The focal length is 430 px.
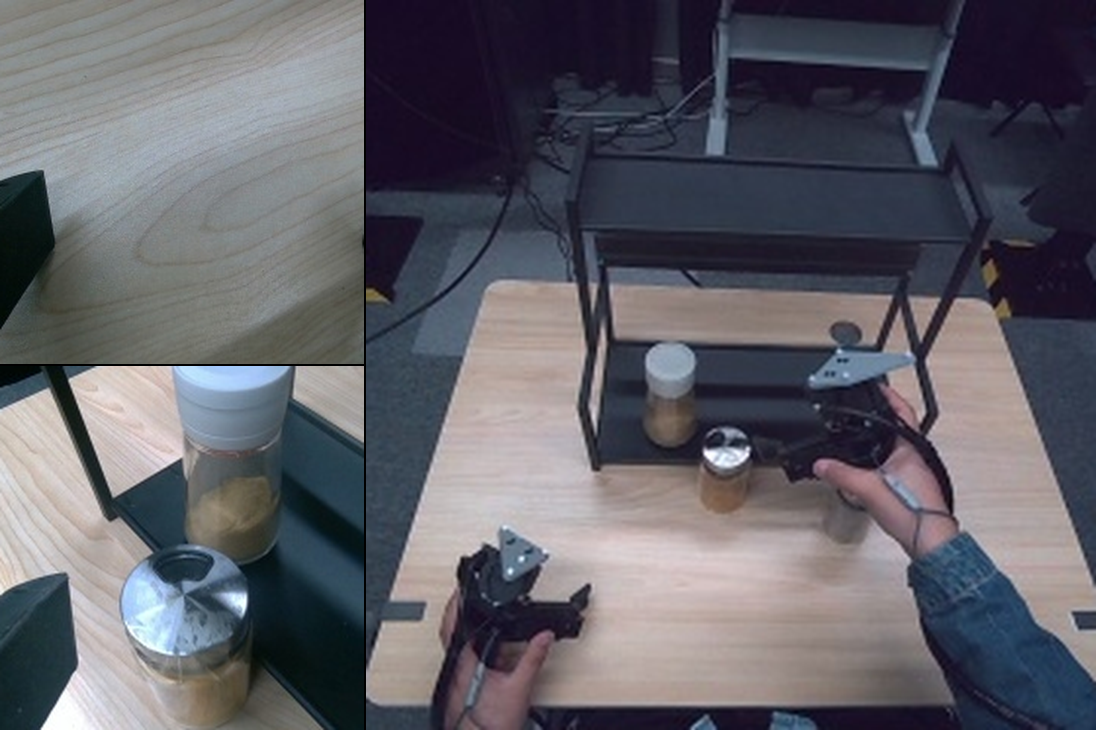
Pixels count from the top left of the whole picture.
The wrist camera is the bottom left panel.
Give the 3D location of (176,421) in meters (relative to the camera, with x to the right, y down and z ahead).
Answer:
(-0.004, -0.125, 0.428)

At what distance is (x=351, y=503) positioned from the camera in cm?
33.2

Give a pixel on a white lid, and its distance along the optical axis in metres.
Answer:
(231, 443), 0.235 metres

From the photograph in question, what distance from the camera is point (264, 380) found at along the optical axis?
0.705 feet

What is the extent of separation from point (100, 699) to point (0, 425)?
1.069 ft

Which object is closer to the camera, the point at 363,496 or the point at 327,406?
the point at 363,496

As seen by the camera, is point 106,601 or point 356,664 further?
point 106,601

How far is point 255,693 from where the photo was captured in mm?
258

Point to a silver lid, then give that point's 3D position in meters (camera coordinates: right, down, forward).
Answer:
[188,638], at (0.003, 0.040, 0.185)

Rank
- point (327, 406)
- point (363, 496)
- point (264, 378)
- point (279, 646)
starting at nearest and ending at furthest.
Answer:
point (264, 378), point (279, 646), point (363, 496), point (327, 406)

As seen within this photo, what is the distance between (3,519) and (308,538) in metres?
0.257

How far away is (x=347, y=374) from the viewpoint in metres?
0.457

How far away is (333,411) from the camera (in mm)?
420

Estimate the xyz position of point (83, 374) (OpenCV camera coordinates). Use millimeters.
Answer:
(-110, -195, 497)

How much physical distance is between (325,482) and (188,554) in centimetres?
19.2

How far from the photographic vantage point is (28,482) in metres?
0.407

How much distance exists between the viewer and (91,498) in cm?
38.4

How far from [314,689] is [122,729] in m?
0.118

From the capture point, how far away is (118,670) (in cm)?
28.1
